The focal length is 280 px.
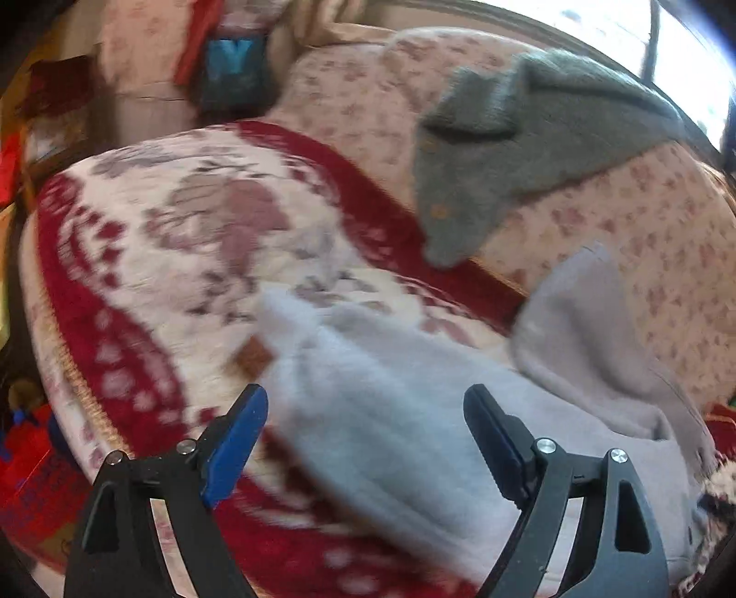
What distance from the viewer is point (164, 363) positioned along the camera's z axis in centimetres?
19.3

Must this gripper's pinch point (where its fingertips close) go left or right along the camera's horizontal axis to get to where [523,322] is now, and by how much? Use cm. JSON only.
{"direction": "right", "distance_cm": 19.3}

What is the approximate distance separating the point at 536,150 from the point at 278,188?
0.400 metres

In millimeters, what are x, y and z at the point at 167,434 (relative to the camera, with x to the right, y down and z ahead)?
(-154, 97, 163)

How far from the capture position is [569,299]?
0.278 metres

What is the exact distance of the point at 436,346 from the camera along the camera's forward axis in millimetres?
230

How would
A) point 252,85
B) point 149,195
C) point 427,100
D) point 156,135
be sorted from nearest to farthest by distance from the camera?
point 149,195 < point 427,100 < point 252,85 < point 156,135

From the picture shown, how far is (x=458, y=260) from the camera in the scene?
1.351ft

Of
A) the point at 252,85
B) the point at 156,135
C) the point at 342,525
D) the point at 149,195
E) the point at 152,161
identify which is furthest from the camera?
the point at 156,135

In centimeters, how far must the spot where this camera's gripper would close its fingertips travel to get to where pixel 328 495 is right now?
9.6

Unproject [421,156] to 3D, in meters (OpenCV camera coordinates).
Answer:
(0.093, -0.258, 0.420)

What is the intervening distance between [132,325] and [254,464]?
0.151 metres

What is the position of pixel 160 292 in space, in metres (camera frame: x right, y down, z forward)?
(-0.180, -0.014, 0.199)

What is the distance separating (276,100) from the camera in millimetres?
552

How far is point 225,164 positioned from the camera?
308mm

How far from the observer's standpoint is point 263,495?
149mm

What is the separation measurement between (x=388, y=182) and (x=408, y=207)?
0.193 feet

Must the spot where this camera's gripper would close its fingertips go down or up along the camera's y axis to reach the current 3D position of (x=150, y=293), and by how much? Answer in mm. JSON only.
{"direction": "up", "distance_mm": 48}

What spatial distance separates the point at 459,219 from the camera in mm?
404

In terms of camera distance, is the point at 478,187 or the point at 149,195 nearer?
the point at 149,195

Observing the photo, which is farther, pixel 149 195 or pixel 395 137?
pixel 395 137

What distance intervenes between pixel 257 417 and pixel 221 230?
0.229 meters

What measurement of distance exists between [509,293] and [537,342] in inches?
5.19

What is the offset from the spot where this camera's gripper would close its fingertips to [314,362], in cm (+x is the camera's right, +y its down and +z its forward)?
(-3.5, 0.2, 5.6)

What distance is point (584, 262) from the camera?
0.267m

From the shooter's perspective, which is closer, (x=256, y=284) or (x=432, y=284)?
(x=256, y=284)

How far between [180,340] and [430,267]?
35.2cm
